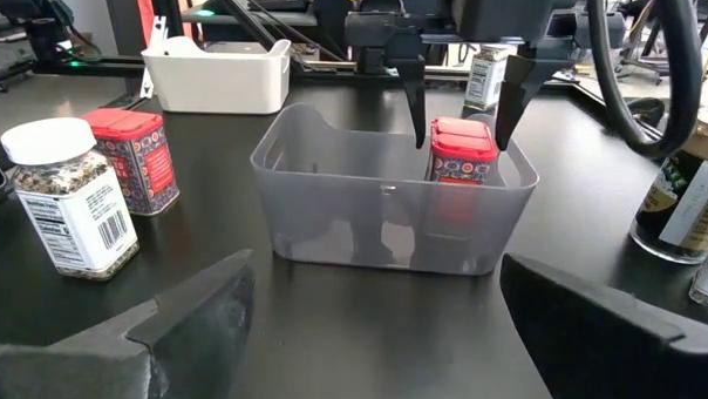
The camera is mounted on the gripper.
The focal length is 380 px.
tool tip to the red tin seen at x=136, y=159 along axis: 0.22 metres
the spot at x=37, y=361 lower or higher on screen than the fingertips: lower
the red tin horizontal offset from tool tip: 0.19 metres to the left
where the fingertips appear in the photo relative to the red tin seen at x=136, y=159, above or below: below
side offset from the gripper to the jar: 0.19 metres to the left
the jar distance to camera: 0.25 metres
